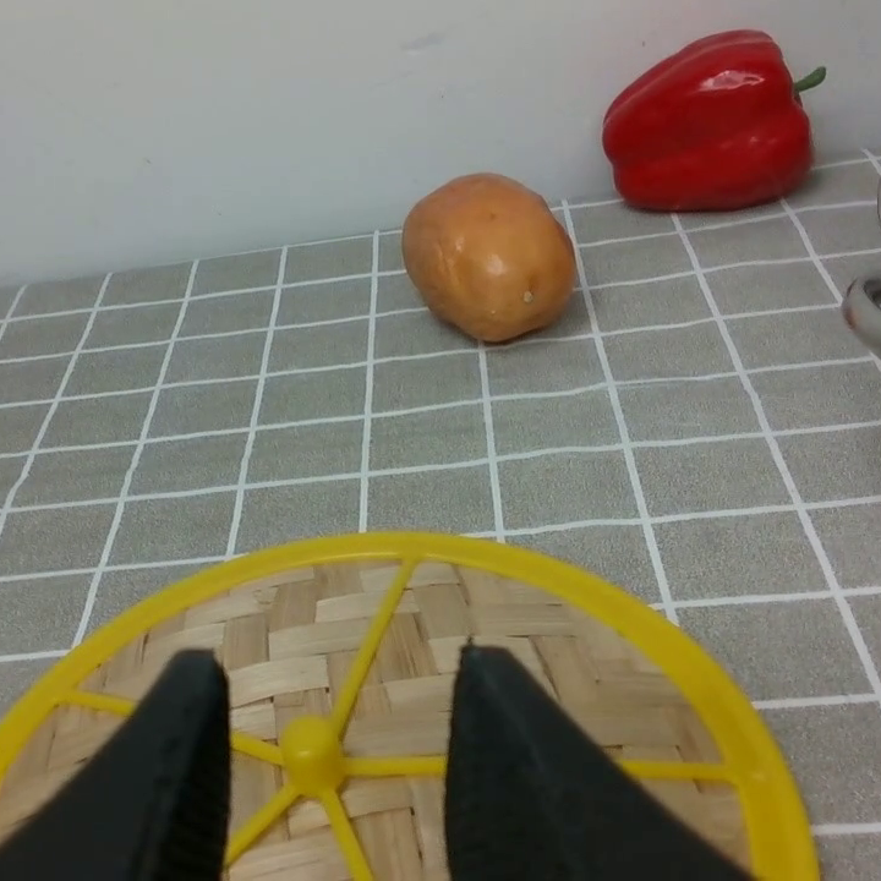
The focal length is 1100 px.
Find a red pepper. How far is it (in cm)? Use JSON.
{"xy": [709, 151], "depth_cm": 48.3}
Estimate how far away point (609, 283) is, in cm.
47.4
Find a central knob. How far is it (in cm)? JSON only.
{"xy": [312, 744], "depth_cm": 26.7}
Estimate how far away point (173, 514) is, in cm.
40.3
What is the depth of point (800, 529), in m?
0.340
